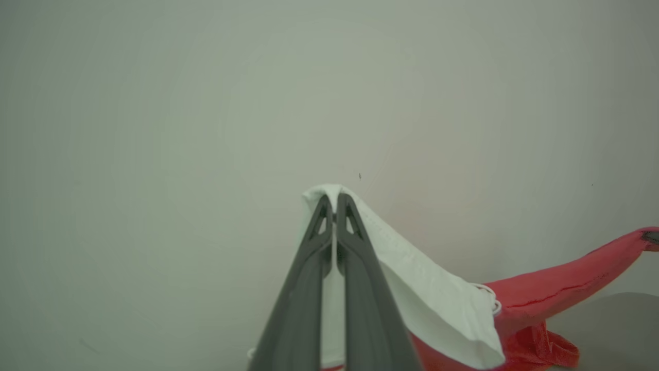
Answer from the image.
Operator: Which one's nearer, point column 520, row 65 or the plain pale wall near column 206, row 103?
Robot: The plain pale wall near column 206, row 103.
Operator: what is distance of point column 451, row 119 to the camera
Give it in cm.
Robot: Around 44.0 cm.
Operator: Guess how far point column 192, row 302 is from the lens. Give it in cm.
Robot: Around 30.9 cm.
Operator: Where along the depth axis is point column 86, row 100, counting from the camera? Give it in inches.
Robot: Around 11.1 in.
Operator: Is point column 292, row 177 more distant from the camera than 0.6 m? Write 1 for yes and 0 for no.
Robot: 0
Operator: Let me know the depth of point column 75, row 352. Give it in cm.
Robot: Around 27.9 cm.
